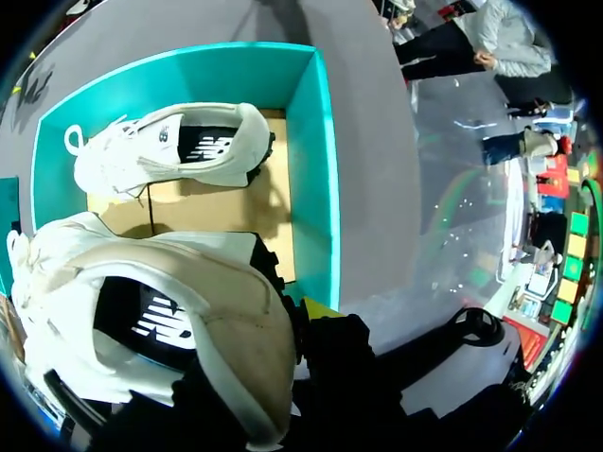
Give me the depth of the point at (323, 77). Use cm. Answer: 14.5 cm
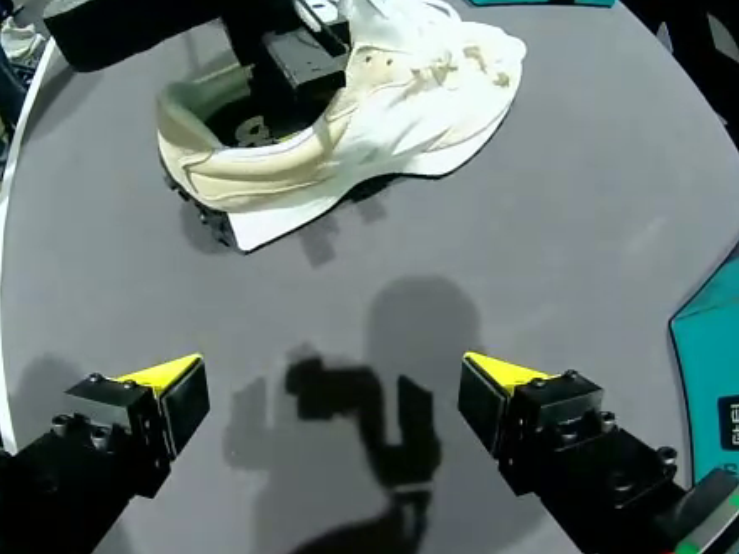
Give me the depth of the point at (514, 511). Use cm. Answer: 19.7 cm
